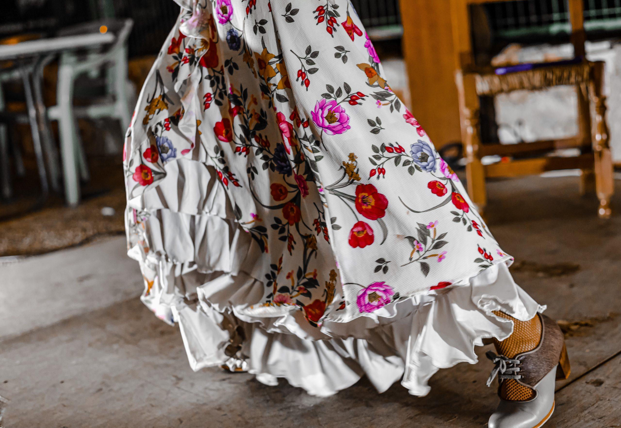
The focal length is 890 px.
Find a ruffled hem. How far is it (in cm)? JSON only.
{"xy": [357, 339], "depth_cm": 188.3}
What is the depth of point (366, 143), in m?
1.723
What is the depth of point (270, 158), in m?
1.836
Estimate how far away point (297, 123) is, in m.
1.749
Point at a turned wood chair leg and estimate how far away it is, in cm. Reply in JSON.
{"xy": [601, 144], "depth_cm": 278.1}
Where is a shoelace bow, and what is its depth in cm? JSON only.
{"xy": [503, 367], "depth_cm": 177.8}
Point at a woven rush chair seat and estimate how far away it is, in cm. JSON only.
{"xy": [533, 79], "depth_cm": 273.2}
